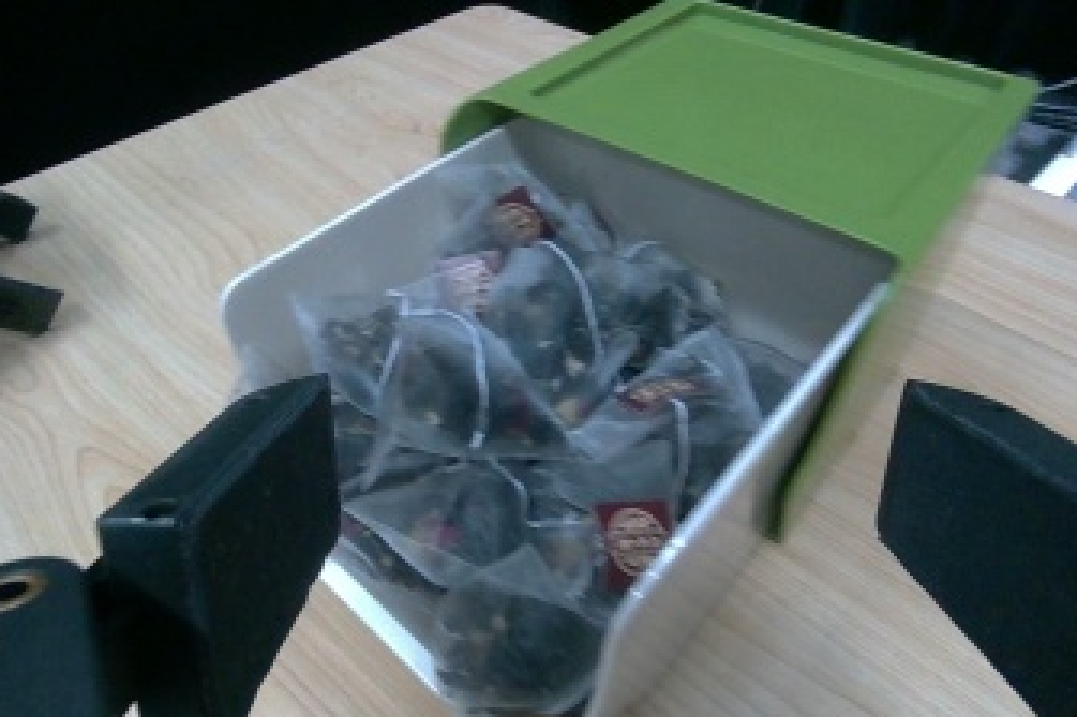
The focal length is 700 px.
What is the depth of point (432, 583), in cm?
19.1
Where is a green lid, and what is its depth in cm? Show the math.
Pixel: (837, 123)
Endpoints: (539, 64), (976, 174)
Size in pixels = √((976 - 539)² + (174 - 64)²) = 451 px
Actual size ≈ 13.8 cm
Depth = focal length · actual size / size in pixels = 700 · 13.8 / 451 = 21.4 cm
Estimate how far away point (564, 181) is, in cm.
24.8
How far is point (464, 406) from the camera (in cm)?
16.8
